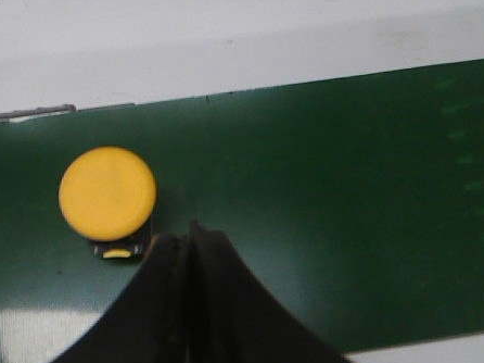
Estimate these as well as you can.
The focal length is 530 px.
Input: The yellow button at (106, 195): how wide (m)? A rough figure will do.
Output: 0.04
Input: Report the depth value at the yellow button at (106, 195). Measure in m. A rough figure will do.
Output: 0.23
